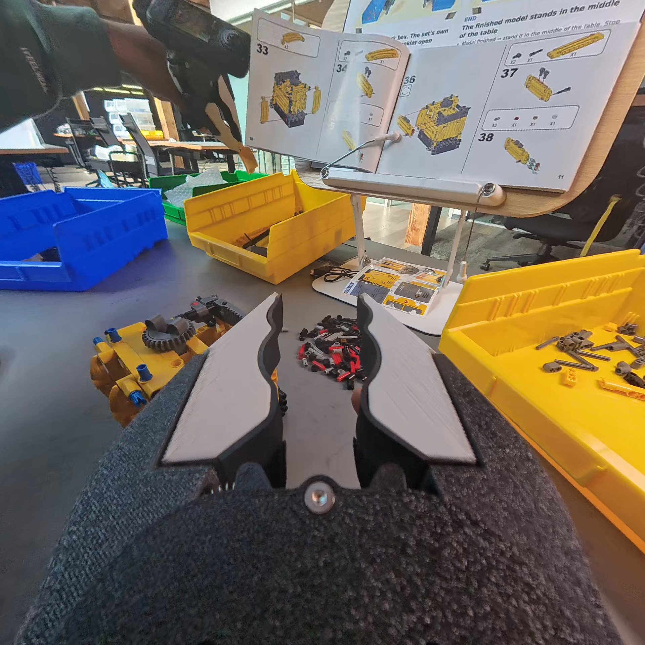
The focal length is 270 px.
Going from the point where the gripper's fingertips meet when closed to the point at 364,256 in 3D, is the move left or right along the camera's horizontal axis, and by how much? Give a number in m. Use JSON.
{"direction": "right", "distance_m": 0.073}

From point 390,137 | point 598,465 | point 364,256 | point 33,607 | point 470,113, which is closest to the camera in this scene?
point 33,607

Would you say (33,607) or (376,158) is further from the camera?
(376,158)

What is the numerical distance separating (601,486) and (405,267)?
392 millimetres

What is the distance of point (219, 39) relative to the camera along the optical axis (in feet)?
1.007

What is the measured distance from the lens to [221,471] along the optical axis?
0.207 feet

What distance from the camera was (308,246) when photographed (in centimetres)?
46.4

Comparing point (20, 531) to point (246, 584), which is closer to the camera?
point (246, 584)

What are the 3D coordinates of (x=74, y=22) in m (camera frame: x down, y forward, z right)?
(-0.316, 0.285, -0.261)

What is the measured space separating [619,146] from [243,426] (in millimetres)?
2039

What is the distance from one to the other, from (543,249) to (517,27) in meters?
2.097

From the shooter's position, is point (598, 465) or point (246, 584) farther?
point (598, 465)

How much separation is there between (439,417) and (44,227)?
2.508 feet

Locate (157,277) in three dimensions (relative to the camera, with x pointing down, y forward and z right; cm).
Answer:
(-7.6, 46.0, -28.0)

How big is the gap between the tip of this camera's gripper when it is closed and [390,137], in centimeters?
25.6

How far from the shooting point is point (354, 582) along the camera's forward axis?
0.042 m

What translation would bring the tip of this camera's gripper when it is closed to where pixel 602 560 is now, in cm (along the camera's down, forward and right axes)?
(15.6, 0.8, 16.7)

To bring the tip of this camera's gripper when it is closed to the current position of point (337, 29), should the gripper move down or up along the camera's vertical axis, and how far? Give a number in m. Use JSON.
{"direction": "up", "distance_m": 0.357}

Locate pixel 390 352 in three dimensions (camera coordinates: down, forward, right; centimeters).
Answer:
(1.1, 9.4, 2.4)

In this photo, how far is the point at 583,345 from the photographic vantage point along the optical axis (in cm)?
31.1

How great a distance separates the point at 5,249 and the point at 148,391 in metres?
0.585

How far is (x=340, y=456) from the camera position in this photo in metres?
0.211

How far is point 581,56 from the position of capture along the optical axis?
0.227 metres

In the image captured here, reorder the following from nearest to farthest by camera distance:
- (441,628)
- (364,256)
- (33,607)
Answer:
(441,628) < (33,607) < (364,256)

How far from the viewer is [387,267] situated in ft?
1.572

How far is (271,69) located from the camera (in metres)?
0.327

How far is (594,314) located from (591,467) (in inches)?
10.29
